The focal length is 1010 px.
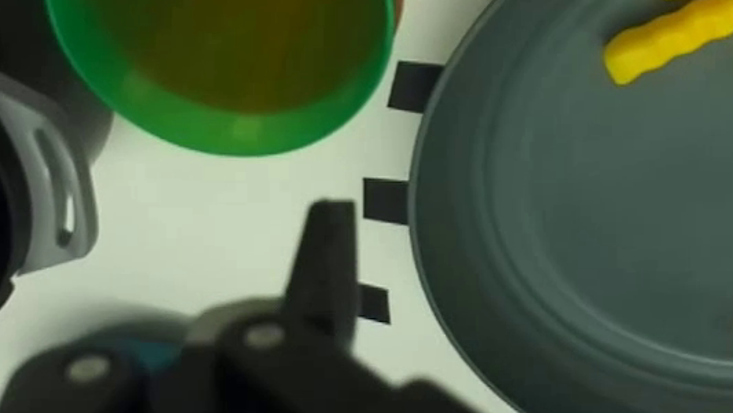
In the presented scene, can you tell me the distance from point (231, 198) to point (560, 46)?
0.139m

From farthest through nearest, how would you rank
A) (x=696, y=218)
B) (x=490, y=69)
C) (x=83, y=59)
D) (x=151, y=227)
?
(x=151, y=227) > (x=696, y=218) > (x=490, y=69) > (x=83, y=59)

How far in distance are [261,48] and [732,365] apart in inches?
8.62

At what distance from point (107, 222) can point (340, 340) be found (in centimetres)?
27.6

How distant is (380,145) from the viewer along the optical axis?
351 millimetres

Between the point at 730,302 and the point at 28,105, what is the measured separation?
0.805 feet

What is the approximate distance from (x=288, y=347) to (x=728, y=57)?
233mm

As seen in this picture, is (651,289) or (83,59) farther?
(651,289)

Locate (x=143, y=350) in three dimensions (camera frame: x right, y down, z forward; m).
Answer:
(-0.090, 0.058, 0.425)

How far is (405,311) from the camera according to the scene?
396 millimetres

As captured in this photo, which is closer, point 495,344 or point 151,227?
point 495,344

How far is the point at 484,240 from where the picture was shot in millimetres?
341

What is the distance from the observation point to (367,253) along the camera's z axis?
38.1cm

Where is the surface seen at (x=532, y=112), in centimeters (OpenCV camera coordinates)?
(5.4, -3.0, 32.0)

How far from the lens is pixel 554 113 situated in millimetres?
322

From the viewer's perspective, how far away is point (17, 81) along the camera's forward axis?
0.279 m

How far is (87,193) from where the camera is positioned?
0.282 m

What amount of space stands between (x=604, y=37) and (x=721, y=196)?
0.075 metres

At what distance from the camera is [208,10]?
0.890 ft

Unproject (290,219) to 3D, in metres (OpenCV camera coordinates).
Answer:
(-0.028, 0.004, 0.378)

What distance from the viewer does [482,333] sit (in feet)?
1.134

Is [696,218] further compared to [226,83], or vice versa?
[696,218]

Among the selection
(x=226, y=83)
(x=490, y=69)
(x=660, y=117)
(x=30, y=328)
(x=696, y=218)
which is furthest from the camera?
(x=30, y=328)
